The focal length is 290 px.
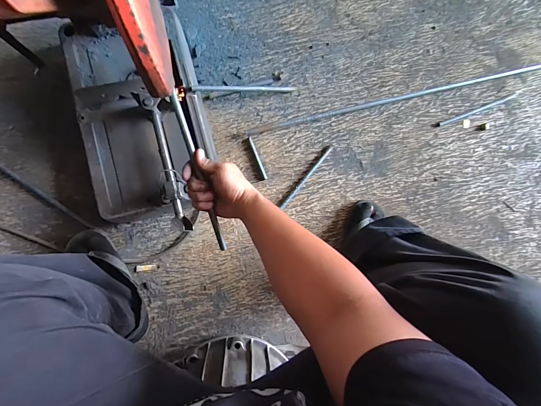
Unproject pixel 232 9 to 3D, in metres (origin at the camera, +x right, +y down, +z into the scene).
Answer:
(-0.098, -0.499, 0.740)

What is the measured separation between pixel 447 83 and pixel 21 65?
3.435 ft

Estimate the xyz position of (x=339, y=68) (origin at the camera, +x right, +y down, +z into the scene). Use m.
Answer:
(0.179, -0.352, 0.753)

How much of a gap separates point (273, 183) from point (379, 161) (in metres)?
0.28

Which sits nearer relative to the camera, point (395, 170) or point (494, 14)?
point (395, 170)

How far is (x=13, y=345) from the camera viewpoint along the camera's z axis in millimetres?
243

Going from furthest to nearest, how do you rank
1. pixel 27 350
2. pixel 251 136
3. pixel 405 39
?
pixel 405 39 → pixel 251 136 → pixel 27 350

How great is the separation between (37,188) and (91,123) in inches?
7.63

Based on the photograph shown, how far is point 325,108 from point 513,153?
1.733ft

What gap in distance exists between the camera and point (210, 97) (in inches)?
27.60

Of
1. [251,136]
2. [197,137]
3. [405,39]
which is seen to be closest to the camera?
[197,137]

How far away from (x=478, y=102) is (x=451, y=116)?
3.48 inches

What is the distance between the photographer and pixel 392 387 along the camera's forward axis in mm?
202

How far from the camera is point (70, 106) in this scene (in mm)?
643

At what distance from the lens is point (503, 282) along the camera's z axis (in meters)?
0.27

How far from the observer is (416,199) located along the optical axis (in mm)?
736

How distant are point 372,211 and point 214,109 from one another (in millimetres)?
453

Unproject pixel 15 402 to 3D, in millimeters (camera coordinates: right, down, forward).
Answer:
(-204, 160, 230)

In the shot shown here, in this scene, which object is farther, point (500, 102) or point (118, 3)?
point (500, 102)

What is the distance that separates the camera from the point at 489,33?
81.2cm

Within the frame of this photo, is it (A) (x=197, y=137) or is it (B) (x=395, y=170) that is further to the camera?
(B) (x=395, y=170)

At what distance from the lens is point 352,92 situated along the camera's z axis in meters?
0.75

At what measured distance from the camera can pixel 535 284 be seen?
26.2 cm
